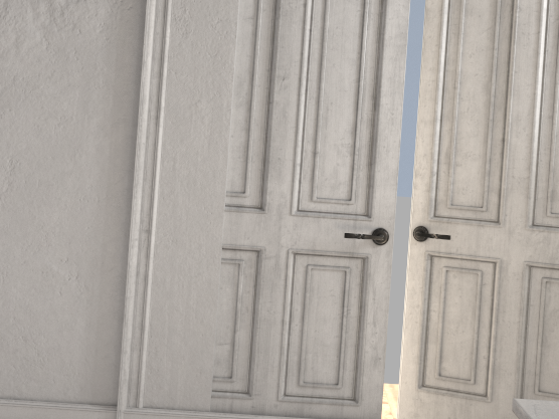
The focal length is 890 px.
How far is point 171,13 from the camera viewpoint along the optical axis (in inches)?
160

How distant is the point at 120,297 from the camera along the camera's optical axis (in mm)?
4148

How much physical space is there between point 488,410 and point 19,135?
2573mm

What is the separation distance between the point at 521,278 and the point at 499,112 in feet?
2.69

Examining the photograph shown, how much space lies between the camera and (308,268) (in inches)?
163

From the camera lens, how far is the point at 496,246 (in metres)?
4.32

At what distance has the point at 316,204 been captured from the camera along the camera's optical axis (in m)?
4.13

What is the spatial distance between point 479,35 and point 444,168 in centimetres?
68

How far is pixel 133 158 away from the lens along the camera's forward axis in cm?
412

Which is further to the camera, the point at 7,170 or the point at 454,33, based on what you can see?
the point at 454,33

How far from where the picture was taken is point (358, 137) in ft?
13.5

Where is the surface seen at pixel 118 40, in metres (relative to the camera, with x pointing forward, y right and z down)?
(4.09, -0.74, -0.77)

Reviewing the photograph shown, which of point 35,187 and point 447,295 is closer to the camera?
point 35,187

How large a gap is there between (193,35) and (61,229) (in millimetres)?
1069

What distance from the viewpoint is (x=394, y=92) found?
4.08 meters

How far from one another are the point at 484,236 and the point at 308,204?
908 millimetres

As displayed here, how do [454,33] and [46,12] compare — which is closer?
[46,12]

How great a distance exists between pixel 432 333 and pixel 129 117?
6.01 ft

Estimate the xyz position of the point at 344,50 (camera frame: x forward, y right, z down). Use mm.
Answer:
(4095, 301, -737)

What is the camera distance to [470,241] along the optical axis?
437 cm

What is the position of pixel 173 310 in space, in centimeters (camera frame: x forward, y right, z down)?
(414, -48, 46)
